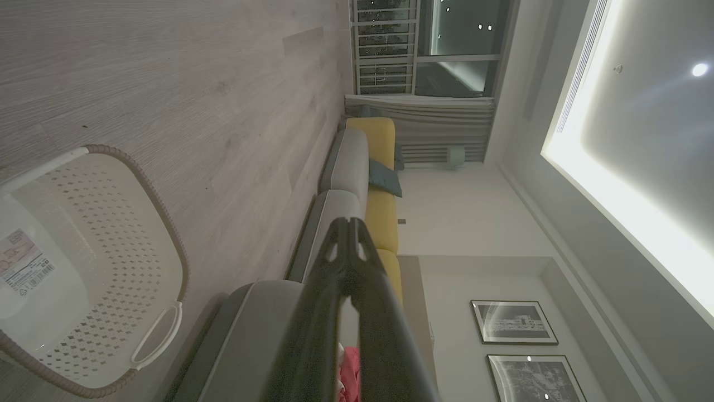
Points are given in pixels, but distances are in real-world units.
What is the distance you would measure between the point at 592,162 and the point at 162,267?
13.445ft

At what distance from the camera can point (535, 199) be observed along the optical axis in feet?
12.265

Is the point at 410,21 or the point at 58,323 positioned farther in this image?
the point at 410,21

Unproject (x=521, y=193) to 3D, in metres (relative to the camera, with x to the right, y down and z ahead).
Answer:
(2.383, 0.025, 3.810)

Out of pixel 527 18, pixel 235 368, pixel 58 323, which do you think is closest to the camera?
pixel 58 323

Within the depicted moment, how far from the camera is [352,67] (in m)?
4.018

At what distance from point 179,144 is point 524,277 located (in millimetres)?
3432

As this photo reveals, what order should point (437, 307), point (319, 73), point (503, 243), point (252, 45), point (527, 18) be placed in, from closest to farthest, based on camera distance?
point (252, 45) < point (319, 73) < point (437, 307) < point (503, 243) < point (527, 18)

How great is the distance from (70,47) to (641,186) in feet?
12.723

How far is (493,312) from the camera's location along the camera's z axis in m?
2.610

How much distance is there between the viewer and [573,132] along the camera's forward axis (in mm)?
3362

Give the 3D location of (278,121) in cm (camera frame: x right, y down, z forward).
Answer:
(-38.0, -35.5, 137.1)

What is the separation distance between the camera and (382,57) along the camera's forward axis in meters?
4.098

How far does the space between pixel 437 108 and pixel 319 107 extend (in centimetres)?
241.9

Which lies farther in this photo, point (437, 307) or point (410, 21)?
point (410, 21)

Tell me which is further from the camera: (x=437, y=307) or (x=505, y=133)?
(x=505, y=133)

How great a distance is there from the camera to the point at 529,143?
396.9 cm

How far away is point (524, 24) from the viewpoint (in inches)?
138.50

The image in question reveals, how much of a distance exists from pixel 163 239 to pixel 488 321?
9.388 ft

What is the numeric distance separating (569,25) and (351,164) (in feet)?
11.120

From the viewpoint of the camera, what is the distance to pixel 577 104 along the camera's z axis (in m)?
3.216

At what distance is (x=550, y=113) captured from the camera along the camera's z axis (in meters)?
3.565

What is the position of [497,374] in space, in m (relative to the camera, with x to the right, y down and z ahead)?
(1.174, 1.496, 2.156)
